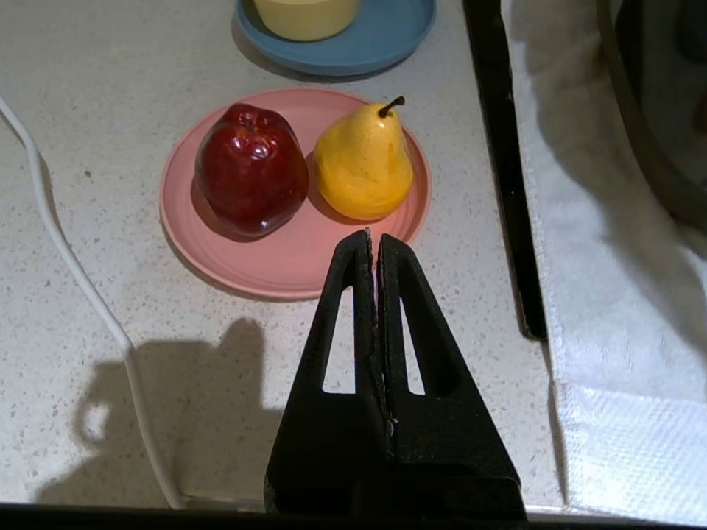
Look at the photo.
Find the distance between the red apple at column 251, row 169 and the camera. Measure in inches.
approx. 11.5 inches
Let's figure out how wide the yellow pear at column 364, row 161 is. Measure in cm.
approx. 6.6 centimetres
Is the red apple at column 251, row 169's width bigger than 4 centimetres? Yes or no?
yes
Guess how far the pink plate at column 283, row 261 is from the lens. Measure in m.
approx. 0.346 metres
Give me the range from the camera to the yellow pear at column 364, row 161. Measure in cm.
approx. 30.6 centimetres
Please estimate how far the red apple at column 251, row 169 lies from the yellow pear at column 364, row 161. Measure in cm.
approx. 7.2 centimetres
